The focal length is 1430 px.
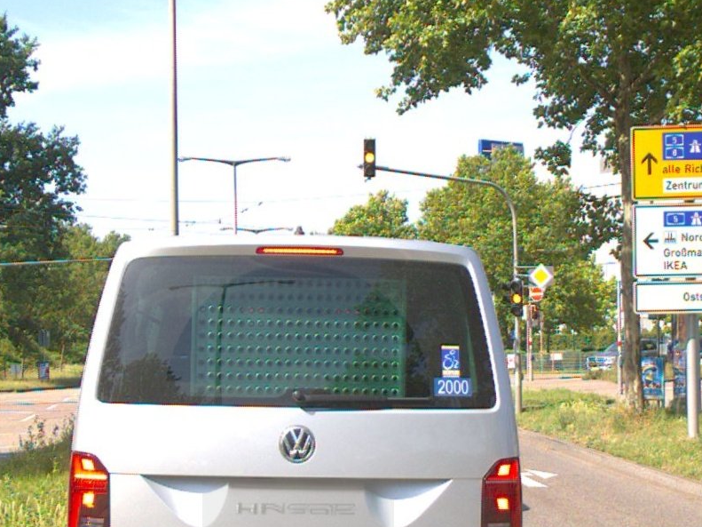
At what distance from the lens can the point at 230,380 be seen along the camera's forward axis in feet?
17.8

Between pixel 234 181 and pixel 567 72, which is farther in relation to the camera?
pixel 234 181

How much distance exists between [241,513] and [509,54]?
2240 cm

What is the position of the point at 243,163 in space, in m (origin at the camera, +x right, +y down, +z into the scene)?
(-5.08, -4.49, 67.95)

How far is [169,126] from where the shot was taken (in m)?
31.6

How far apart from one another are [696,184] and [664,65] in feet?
8.17

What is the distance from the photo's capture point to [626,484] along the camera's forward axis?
57.1 ft

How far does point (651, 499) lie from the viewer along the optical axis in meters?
15.7

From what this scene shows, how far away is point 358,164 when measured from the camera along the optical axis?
31837 mm

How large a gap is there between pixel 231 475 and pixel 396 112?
21.0 meters

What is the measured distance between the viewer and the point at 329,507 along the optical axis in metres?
5.33

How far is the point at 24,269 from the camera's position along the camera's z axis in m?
76.5

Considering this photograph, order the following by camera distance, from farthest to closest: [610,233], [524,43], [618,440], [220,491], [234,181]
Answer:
[234,181] > [524,43] > [610,233] > [618,440] > [220,491]

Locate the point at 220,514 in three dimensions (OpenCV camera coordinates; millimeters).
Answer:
(-488, 894, 5328)

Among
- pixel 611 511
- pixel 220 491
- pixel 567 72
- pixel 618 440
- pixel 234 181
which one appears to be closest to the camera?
pixel 220 491

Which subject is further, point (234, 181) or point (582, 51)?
point (234, 181)

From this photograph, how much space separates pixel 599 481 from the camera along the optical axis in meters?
18.0

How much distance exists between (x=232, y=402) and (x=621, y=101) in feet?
75.4

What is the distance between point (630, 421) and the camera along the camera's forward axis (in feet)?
87.3

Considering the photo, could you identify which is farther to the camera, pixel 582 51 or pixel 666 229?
pixel 582 51

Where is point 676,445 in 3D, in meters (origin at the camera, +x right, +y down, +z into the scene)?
(4.85, 2.59, 21.34)

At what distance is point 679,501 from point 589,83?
12995 mm

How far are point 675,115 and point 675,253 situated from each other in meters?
6.07
